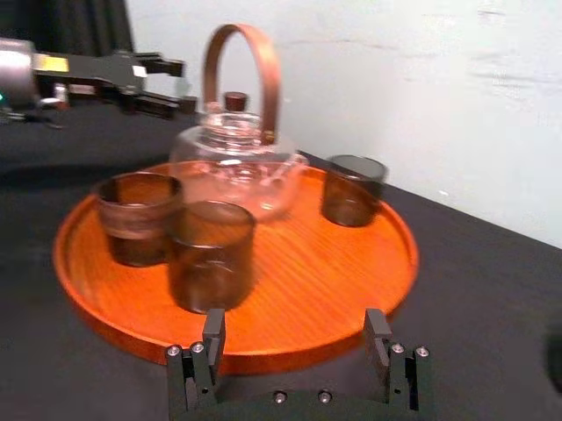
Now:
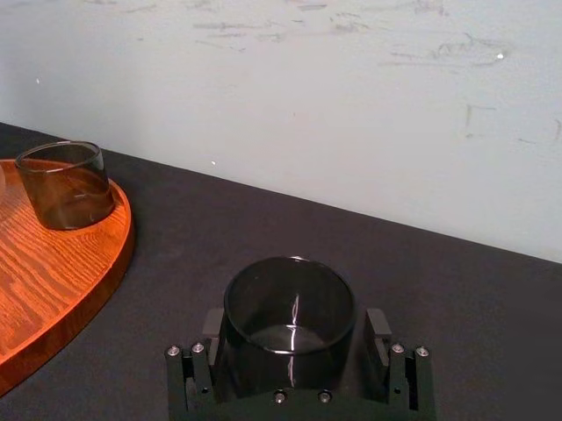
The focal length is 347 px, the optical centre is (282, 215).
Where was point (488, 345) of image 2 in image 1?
out of view
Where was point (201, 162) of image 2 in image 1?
[430, 190]
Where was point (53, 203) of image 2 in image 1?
[344, 203]
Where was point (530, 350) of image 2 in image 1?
out of view
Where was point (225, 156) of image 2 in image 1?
[460, 188]
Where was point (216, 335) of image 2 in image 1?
on the gripper
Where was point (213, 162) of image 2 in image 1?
[444, 192]
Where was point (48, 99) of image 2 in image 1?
[292, 116]
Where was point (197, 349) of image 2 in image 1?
on the gripper
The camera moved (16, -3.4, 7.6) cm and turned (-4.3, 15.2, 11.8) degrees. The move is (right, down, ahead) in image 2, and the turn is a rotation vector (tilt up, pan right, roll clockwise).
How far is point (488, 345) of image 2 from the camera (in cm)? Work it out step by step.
In image 1: out of view, so can't triangulate
Depth ≈ 22.8 cm
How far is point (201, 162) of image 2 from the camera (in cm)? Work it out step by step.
In image 1: (430, 190)
Lens distortion: small
Without the rotation = (430, 190) rotated by (4.3, -15.2, -11.8) degrees = (322, 147)
Disparity in x = 322 − 201 = 121 px
Pixels from centre = 322 − 282 = 40 px
Depth = (focal length × move right − pixels from centre × move ahead) ÷ disparity = (347 × 16 − 40 × 7.6) ÷ 121 = (5552 − 304) ÷ 121 = 5248 ÷ 121 = 43.4 cm
